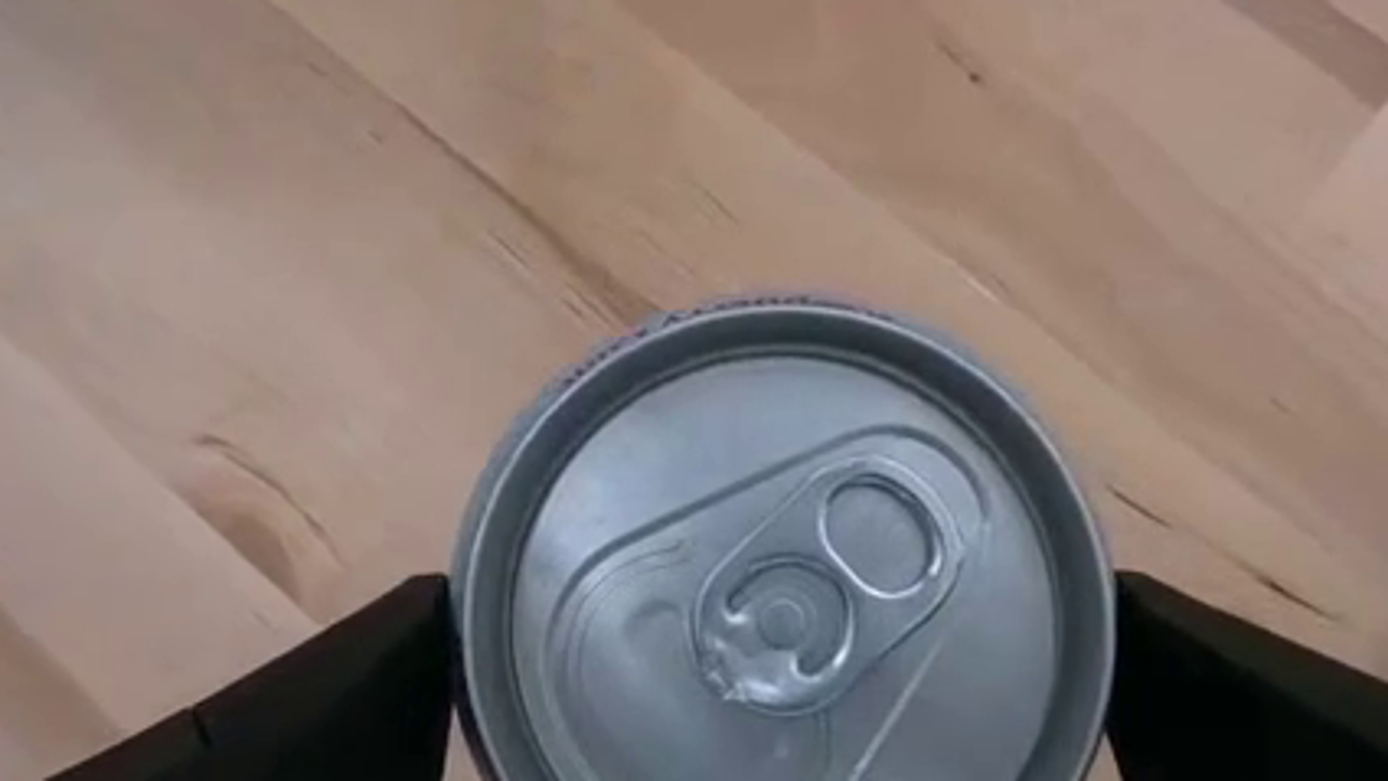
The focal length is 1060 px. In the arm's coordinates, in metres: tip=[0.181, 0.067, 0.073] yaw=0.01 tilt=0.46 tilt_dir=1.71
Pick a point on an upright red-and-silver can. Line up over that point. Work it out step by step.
Upright red-and-silver can: pixel (782, 625)
Going straight down, the gripper lands at: (786, 615)
Offset right in the image: about -0.001 m
Offset up in the image: about 0.001 m
Image right, in the arm's axes = (cos(yaw), sin(yaw)) = (cos(0.01), sin(0.01)) = (1.000, 0.010)
Image up, in the arm's axes = (-sin(yaw), cos(yaw)) = (-0.010, 1.000)
Move = offset right * image right + offset up * image up = -0.001 * (1.000, 0.010) + 0.001 * (-0.010, 1.000) = (-0.001, 0.001) m
Goal = tip + move = (0.181, 0.067) + (-0.001, 0.001) = (0.180, 0.068) m
Length of the move = sqrt((-0.001)^2 + 0.001^2) = 0.001 m
Already lined up (within 0.02 m)? 0.001 < 0.02, so yes
